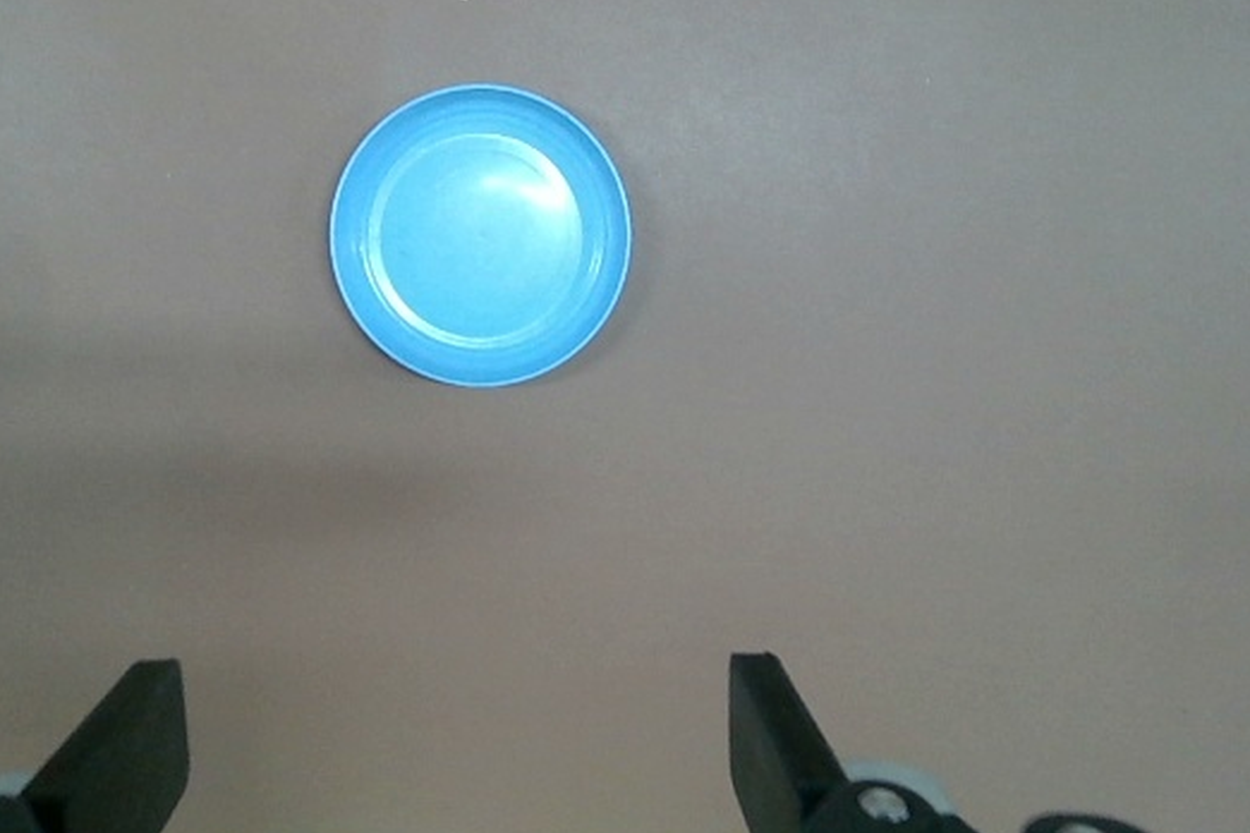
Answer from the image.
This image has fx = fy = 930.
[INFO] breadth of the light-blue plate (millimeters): 199
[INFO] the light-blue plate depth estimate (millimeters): 626
